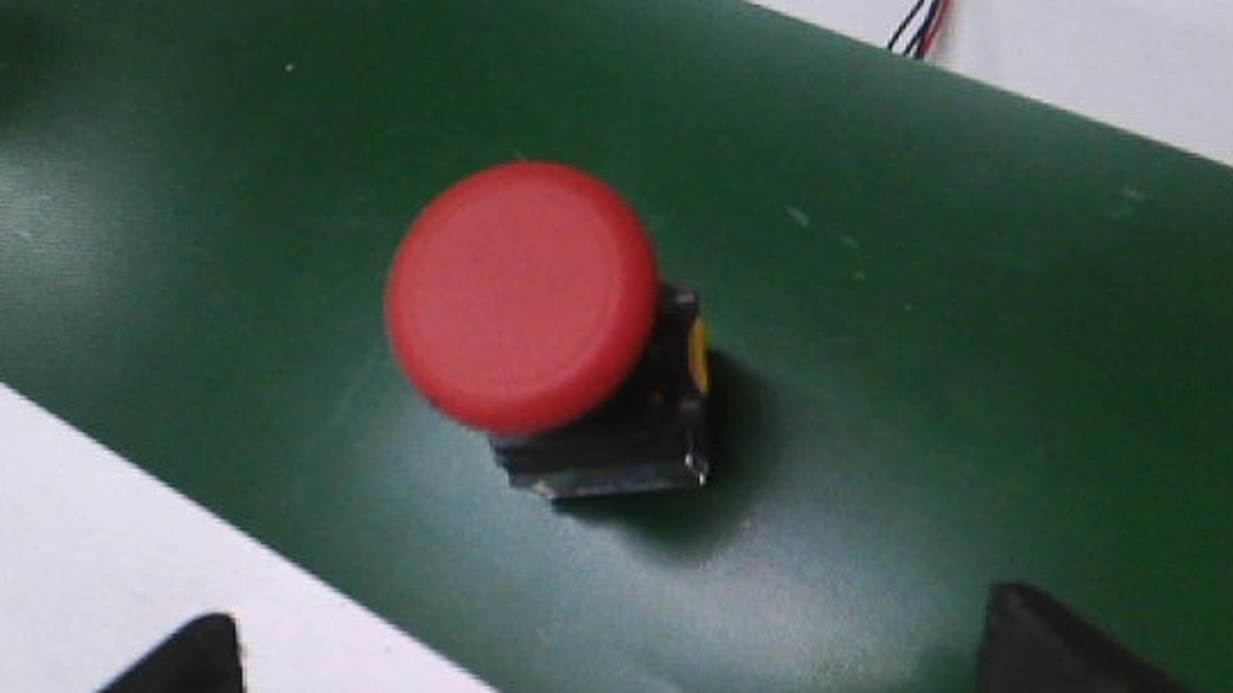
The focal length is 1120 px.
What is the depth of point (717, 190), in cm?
22.9
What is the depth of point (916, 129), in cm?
22.3
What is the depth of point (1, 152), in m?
0.27
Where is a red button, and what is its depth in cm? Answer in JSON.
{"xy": [524, 280], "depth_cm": 15.2}
